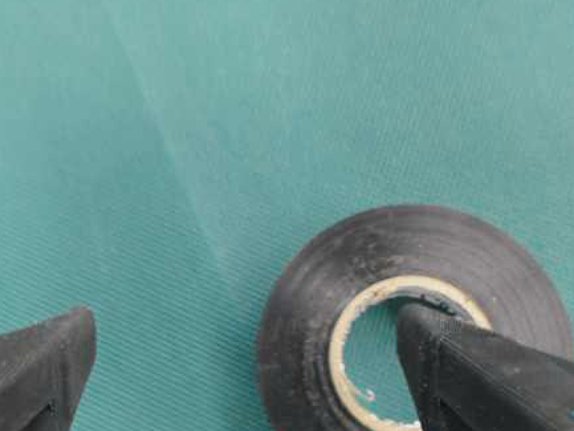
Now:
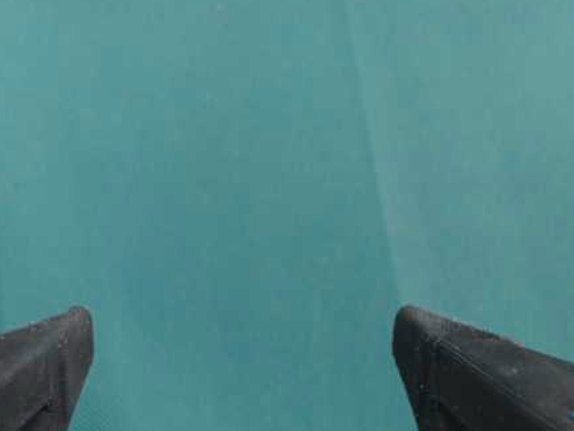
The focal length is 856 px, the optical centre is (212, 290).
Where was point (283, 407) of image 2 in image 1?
hidden
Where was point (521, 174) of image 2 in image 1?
[297, 3]
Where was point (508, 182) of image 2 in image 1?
[284, 17]
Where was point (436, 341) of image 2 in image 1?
on the gripper
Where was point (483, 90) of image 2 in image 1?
out of view
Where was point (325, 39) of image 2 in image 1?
out of view
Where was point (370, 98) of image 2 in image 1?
out of view
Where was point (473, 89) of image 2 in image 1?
out of view
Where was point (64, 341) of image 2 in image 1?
on the gripper
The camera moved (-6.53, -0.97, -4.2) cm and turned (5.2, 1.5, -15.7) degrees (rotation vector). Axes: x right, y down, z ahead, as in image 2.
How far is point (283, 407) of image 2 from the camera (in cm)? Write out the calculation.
In image 1: hidden, so can't triangulate
Depth ≈ 25.9 cm
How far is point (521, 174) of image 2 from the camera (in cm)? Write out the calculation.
In image 1: (297, 3)
Lens distortion: small
With the camera's turn undone = (297, 3) rotated by (-5.2, -1.5, 15.7) degrees = (335, 116)
Disparity in x = 335 − 521 = -186 px
Pixels from centre = 335 − 212 = 123 px
Depth = (focal length × move right − pixels from centre × move ahead) ÷ disparity = (856 × (-6.53) − 123 × (-4.2)) ÷ (-186) = (-5589.68 − (-516.6)) ÷ (-186) = -5073.08 ÷ (-186) = 27.3 cm
